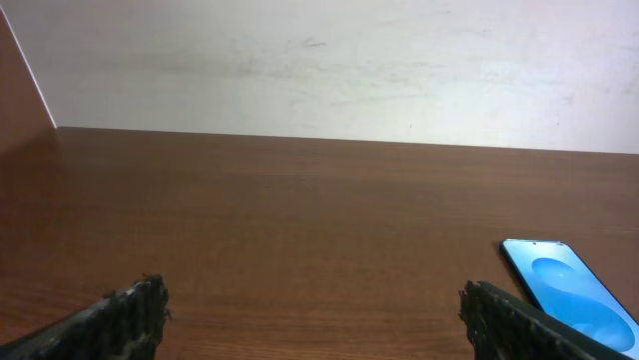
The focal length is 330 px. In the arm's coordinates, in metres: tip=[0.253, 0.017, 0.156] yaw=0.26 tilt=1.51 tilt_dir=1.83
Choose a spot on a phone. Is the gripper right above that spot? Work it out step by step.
Phone: at (564, 289)
Spot straight below the gripper: below the image
Error right in the image ≈ 0.237 m
Error up in the image ≈ 0.150 m
Image right, in the arm's axes = (cos(yaw), sin(yaw)) = (cos(0.26), sin(0.26)) = (0.966, 0.257)
Image up, in the arm's axes = (-sin(yaw), cos(yaw)) = (-0.257, 0.966)
Move = error right × image right + error up × image up = 0.237 × (0.966, 0.257) + 0.150 × (-0.257, 0.966) = (0.190, 0.206) m
Target = tip + move = (0.253, 0.017) + (0.190, 0.206) = (0.443, 0.223) m
Length of the move = √(0.190² + 0.206²) = 0.280 m
Lined up (within 0.02 m)? 0.280 ≥ 0.02, so no
